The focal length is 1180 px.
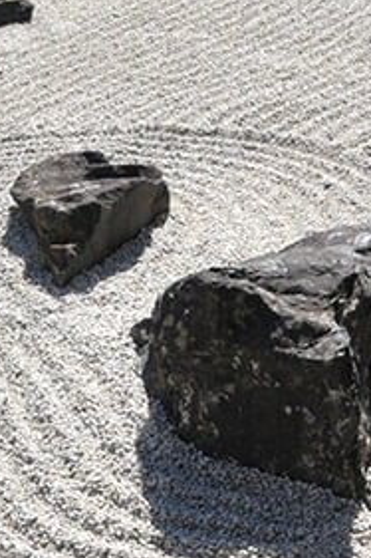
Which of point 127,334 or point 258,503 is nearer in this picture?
point 258,503

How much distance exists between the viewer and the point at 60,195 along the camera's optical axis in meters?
6.47

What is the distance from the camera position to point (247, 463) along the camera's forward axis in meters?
4.85

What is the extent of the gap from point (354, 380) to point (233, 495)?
0.68 metres

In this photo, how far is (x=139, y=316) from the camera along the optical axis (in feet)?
19.4

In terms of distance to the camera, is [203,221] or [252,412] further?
[203,221]

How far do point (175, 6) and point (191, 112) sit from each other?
2372 mm

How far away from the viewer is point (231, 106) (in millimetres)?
8362

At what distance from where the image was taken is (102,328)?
585cm

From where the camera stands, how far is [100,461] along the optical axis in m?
4.98

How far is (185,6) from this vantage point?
10.3 metres

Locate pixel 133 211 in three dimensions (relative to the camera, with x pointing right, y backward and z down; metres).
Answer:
(-0.29, -6.53, -0.37)

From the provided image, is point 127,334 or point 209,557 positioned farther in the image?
point 127,334

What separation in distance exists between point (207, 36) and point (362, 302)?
5259 mm

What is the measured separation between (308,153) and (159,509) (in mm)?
3478

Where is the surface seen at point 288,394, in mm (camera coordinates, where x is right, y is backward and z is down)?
(404, -4625, 449)

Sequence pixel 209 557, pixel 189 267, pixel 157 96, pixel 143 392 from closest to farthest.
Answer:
1. pixel 209 557
2. pixel 143 392
3. pixel 189 267
4. pixel 157 96

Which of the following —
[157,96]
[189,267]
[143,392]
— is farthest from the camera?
[157,96]

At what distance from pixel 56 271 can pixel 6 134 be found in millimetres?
2207

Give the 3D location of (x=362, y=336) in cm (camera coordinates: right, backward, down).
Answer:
(73, -485, 24)

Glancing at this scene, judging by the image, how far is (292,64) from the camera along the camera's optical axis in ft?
29.6

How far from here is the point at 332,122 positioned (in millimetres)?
8039

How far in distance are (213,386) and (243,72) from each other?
4572 millimetres
